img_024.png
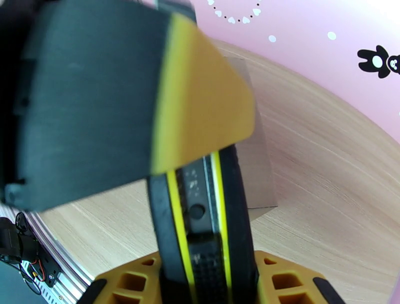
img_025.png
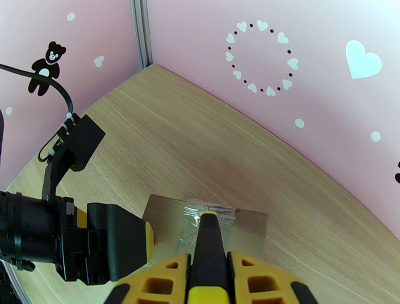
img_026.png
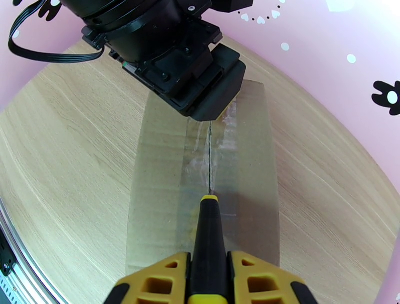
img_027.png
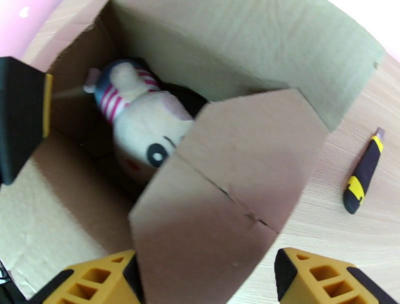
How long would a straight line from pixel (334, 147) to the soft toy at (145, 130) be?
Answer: 0.268 m
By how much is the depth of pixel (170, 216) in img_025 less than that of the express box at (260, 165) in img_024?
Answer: 0.035 m
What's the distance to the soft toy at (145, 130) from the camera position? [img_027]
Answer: 0.161 m
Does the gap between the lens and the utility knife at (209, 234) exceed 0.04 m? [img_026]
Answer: yes
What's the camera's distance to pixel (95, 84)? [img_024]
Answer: 0.037 m
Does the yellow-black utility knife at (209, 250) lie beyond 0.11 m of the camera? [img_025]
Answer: no
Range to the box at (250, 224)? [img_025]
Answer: 0.200 m
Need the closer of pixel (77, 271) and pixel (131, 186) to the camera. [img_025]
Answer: pixel (77, 271)
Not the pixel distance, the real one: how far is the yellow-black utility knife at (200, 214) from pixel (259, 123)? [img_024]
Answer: 0.221 m
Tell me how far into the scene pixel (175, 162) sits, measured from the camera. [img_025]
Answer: 0.428 m
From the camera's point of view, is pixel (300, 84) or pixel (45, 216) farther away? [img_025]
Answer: pixel (300, 84)
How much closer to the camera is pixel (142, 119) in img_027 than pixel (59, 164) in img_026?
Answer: 0.151 m
